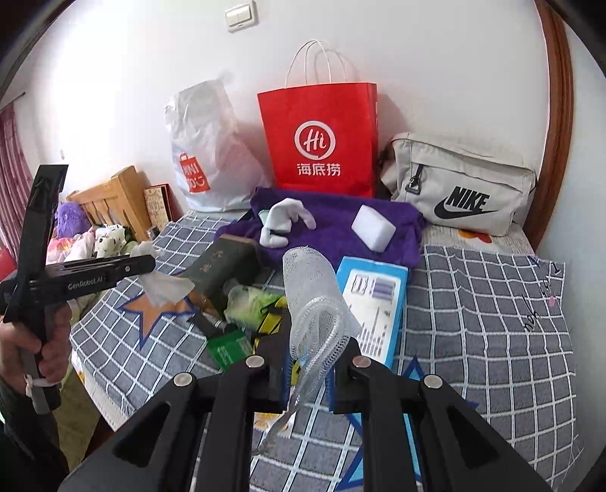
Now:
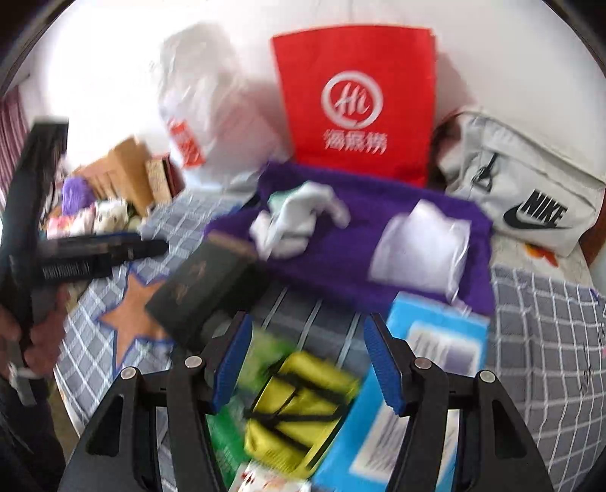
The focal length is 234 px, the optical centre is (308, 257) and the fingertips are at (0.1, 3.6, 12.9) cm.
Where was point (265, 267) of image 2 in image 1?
[262, 252]
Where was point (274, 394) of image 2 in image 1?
[270, 322]
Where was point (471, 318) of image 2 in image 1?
[395, 265]
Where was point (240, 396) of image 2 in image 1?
[248, 330]
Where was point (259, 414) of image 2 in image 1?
[261, 334]
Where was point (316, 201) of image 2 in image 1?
[292, 210]
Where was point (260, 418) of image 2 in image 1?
[261, 336]
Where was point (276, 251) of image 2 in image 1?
[268, 241]
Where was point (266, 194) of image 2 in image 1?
[256, 211]
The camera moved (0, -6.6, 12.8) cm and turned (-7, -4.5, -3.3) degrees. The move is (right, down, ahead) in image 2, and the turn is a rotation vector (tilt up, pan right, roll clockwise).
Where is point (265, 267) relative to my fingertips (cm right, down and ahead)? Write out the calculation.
Same point in image 1: (262, 252)
Lens distortion: small
With the camera's turn undone = (262, 252) rotated by (7, 4.5, 3.3) degrees = (282, 221)
Parallax in y = 221 - 267 = -46 px
Pixels from centre = 221 - 257 = -36 px
Depth = (focal length * move down - pixels from centre * move ahead) / parallax = (234 * (-6.6) - (-36) * 12.8) / (-46) = (-1544.4 - (-460.8)) / (-46) = -1083.6 / (-46) = 23.6 cm
Right of the camera = (x - centre x) * depth / focal length = (265 - 308) * 23.6 / 234 = -4.3 cm
Down from the camera = (y - centre y) * depth / focal length = (267 - 257) * 23.6 / 234 = 1.0 cm
From the fingertips = (right, down, depth) - fingertips = (-4.3, 1.0, 23.6) - (0.1, 3.6, 12.9) = (-4.4, -2.6, 10.7) cm
Between the fingers? no
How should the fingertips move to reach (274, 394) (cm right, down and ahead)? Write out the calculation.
Same point in image 1: (270, 322)
Lens distortion: too large to triangulate
Depth by eye ≈ 15.9 cm
Right of the camera ≈ -2.7 cm
Down from the camera ≈ 10.8 cm
From the fingertips = (right, down, depth) - fingertips = (-2.7, 10.8, 15.9) - (0.1, 3.6, 12.9) = (-2.8, 7.2, 3.0) cm
Between the fingers? no
